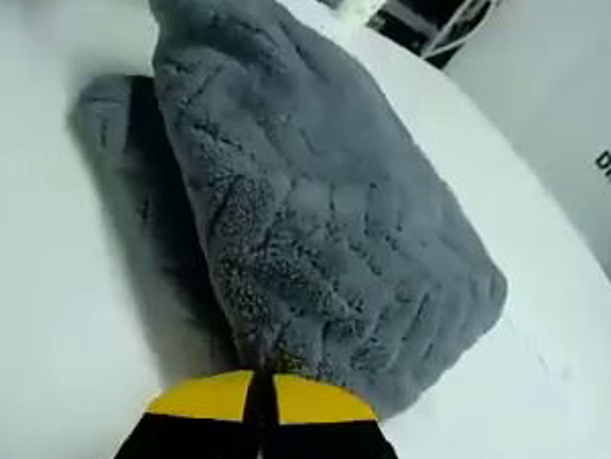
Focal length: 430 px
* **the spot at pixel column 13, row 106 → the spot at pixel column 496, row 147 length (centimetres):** 83.9
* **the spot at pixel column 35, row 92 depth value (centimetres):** 17.7
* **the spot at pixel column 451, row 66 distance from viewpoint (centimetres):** 261.8
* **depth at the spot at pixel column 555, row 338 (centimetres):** 37.0
